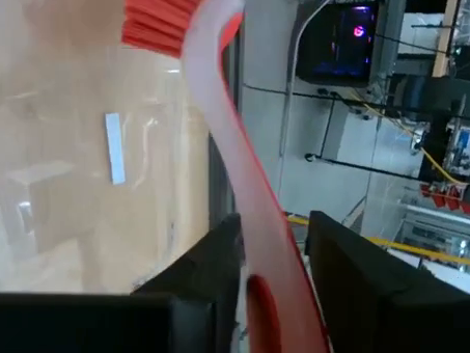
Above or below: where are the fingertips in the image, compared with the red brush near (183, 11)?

Below.

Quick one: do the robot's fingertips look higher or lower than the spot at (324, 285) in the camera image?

Higher.

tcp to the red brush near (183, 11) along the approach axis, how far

Approximately 5.0 centimetres.

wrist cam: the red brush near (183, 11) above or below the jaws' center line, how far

Up: 6.7 centimetres.

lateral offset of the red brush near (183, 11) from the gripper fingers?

Left: 3.3 centimetres.

